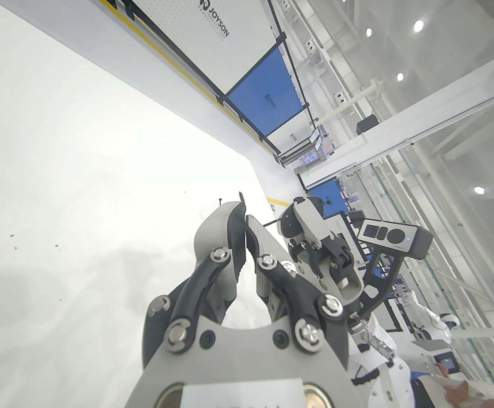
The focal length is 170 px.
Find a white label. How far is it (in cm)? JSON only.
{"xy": [276, 393], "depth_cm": 4.7}
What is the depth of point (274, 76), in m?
2.169
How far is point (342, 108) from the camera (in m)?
3.604
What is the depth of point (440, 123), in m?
2.318
